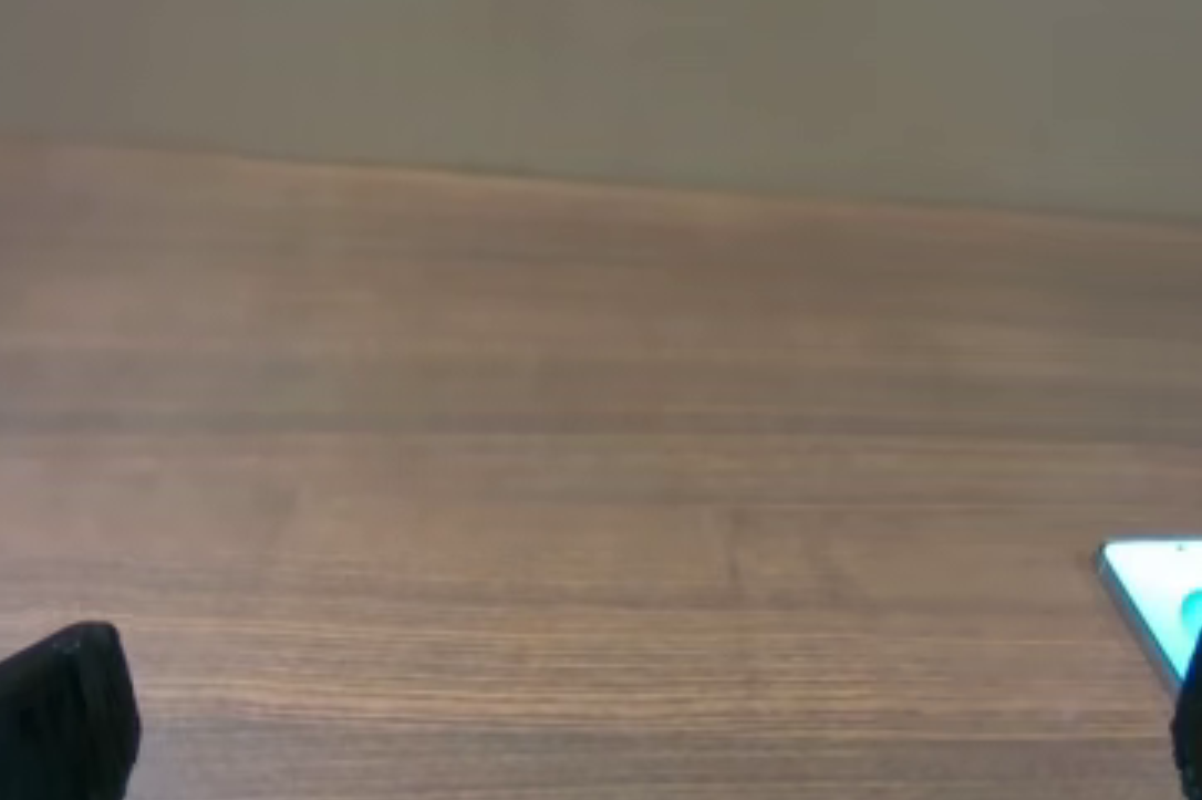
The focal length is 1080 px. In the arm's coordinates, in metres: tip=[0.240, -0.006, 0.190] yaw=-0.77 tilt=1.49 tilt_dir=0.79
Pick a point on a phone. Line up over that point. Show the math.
Phone: pixel (1183, 582)
Where the gripper would land: below the image
Offset right in the image ≈ 0.218 m
Offset up in the image ≈ 0.225 m
Image right, in the arm's axes = (cos(yaw), sin(yaw)) = (cos(-0.77), sin(-0.77)) = (0.718, -0.696)
Image up, in the arm's axes = (-sin(yaw), cos(yaw)) = (0.696, 0.718)
Move = offset right * image right + offset up * image up = 0.218 * (0.718, -0.696) + 0.225 * (0.696, 0.718) = (0.313, 0.010) m
Target = tip + move = (0.240, -0.006) + (0.313, 0.010) = (0.553, 0.004) m
Distance to move = sqrt(0.313^2 + 0.010^2) = 0.313 m
Already lined up (within 0.02 m)? 0.313 >= 0.02, so no
